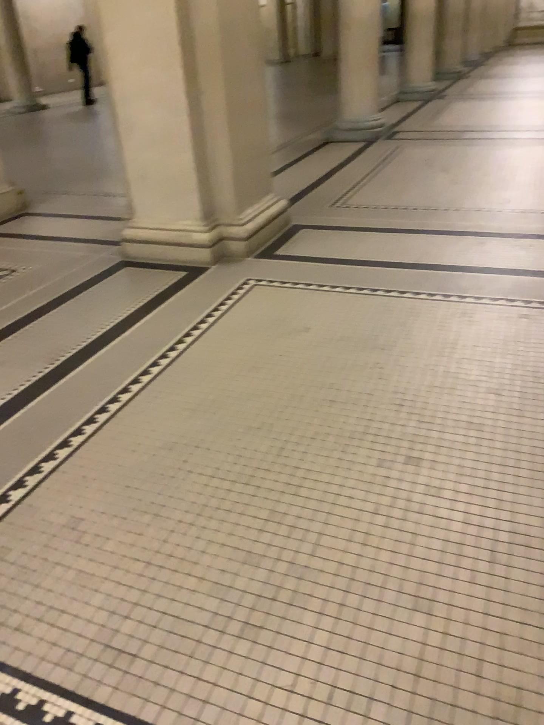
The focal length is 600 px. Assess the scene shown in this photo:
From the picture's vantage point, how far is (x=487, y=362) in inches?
103

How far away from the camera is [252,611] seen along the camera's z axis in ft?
5.18

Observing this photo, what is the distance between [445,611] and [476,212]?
11.9 feet

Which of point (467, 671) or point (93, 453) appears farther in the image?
point (93, 453)

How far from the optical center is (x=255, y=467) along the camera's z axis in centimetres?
210

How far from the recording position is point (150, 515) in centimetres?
192

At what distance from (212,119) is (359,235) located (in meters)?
1.26

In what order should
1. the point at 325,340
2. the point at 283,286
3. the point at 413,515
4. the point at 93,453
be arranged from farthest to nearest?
1. the point at 283,286
2. the point at 325,340
3. the point at 93,453
4. the point at 413,515

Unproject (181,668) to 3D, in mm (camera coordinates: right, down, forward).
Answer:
(-215, 755, 1454)

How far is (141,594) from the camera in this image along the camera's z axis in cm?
165

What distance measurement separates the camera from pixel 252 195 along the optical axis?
4125 millimetres

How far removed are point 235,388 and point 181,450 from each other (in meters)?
0.46

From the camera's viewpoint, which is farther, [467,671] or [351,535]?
[351,535]

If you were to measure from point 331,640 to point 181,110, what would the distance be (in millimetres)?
3274

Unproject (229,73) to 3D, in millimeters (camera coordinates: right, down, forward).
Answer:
(-258, -1756, 3775)

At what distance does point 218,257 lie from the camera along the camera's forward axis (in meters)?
4.04

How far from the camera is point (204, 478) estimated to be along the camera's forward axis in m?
2.06

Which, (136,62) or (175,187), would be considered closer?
(136,62)

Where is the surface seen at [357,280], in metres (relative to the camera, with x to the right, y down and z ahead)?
(0.51, -0.44, 3.56)

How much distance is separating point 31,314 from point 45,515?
1.81 meters

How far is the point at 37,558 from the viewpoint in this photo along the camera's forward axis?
5.91 feet

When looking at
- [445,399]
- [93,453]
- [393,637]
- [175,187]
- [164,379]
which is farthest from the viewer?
[175,187]

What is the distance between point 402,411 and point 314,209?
2800mm
